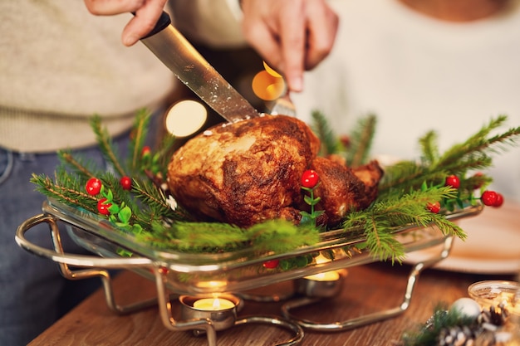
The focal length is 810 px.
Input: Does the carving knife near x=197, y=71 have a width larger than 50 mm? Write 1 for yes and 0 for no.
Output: 0
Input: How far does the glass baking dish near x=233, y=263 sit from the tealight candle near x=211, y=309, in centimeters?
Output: 11.0
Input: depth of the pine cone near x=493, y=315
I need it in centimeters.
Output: 61.7
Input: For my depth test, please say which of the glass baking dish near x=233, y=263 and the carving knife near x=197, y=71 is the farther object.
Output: carving knife
